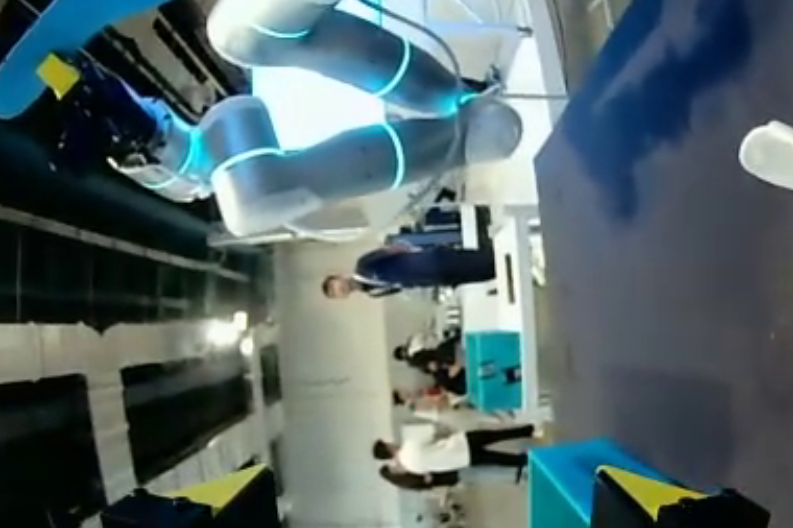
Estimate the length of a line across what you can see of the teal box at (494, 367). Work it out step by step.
Physical span ~ 28.2 cm
Edge pixels: (494, 332), (494, 410)
Apparent span = 410 - 332 = 78 px
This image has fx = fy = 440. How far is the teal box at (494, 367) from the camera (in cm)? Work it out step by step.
Distance = focal length * physical span / apparent span = 440 * 28.2 / 78 = 159.1 cm
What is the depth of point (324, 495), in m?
7.19
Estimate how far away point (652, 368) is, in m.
0.54
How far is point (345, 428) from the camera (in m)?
7.21
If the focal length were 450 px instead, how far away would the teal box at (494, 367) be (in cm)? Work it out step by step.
Distance = focal length * physical span / apparent span = 450 * 28.2 / 78 = 162.7 cm
